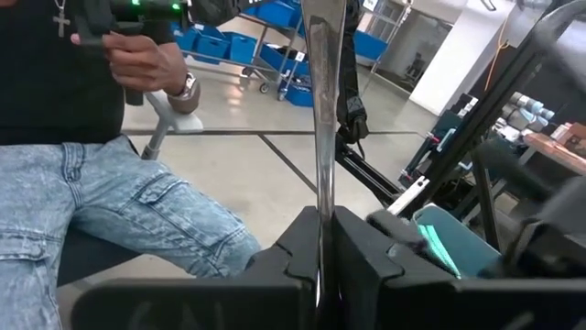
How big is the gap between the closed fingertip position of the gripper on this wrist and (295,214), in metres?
1.839

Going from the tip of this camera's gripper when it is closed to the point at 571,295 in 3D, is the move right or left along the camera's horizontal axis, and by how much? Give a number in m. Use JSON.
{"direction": "right", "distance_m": 0.022}

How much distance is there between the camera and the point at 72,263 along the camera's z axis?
2.144ft

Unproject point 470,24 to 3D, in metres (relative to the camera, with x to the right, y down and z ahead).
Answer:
(2.972, -2.407, 4.963)

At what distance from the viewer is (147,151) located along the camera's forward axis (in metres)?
0.968

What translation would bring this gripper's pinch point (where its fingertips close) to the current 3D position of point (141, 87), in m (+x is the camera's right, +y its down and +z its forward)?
(-0.252, -0.142, 0.353)

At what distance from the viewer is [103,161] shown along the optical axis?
0.674 meters

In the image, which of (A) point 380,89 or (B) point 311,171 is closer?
(B) point 311,171

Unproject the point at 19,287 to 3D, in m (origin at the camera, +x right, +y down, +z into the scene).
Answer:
(-0.398, 0.175, 0.423)

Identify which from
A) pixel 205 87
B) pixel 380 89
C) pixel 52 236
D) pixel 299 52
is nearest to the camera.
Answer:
pixel 52 236

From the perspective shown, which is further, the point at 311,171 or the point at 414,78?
the point at 414,78

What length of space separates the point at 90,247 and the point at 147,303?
79.4 centimetres

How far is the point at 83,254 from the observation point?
0.662m

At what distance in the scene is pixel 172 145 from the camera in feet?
6.679

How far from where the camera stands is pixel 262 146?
8.298 feet

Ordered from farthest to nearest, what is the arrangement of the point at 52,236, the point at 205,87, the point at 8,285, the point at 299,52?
the point at 299,52 > the point at 205,87 > the point at 52,236 > the point at 8,285

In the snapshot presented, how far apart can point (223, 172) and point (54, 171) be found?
1.396 metres

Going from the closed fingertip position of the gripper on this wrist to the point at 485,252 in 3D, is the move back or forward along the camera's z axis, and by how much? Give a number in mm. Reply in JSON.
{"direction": "forward", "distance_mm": 421}

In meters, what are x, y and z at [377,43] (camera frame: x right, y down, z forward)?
(1.223, -1.814, 4.355)

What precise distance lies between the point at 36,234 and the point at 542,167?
287.5cm

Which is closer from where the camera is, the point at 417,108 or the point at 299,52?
the point at 299,52

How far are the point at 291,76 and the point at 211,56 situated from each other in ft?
3.341

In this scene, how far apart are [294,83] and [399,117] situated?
2.150 meters

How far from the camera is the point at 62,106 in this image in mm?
598

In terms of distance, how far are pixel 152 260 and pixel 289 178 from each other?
4.001ft

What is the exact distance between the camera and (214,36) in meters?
2.997

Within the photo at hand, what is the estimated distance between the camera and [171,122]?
840mm
